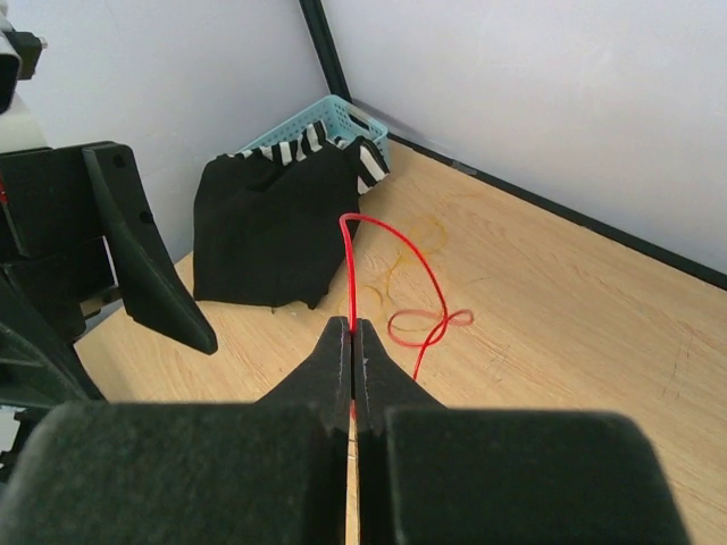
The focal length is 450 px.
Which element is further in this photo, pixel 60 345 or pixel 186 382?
pixel 186 382

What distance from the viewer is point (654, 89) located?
1.611ft

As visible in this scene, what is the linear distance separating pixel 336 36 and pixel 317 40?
4.0 centimetres

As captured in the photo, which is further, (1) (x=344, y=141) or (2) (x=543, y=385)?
(1) (x=344, y=141)

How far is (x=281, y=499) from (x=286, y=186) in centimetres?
71.6

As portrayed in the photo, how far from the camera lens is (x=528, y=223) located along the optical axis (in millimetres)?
690

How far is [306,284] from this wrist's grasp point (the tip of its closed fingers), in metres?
0.562

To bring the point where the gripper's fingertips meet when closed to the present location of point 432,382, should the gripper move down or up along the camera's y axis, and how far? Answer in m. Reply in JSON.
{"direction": "down", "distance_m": 0.122}

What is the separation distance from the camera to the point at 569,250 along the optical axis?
2.104 feet

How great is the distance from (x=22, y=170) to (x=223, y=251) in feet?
1.714

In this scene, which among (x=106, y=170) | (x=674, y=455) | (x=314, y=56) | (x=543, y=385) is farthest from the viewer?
(x=314, y=56)

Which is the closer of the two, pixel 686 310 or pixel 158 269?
pixel 158 269

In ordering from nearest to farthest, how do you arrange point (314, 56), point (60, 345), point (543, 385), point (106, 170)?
point (60, 345)
point (106, 170)
point (543, 385)
point (314, 56)

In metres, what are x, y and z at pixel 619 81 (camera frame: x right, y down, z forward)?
(0.295, -0.226, 0.514)

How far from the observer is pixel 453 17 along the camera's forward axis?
62.6cm

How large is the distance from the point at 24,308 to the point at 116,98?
25.44 inches

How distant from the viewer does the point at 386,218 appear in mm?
779

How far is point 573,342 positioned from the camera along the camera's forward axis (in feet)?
1.843

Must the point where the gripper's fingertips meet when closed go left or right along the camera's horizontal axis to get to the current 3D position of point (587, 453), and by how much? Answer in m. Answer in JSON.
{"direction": "right", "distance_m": 0.022}

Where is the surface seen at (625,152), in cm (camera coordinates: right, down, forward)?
(33.7, -15.9, 57.4)

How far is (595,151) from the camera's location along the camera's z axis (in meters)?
0.607

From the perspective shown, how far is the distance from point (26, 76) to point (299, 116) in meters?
0.724

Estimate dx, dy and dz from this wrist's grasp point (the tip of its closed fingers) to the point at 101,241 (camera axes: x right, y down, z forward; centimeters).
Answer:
(-14.7, -3.8, 10.6)

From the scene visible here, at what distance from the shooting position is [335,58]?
90.4cm

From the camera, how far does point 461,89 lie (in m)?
0.713

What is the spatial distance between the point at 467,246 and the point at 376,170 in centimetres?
21.9

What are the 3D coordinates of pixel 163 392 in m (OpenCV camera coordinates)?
(-0.316, 0.182, 0.689)
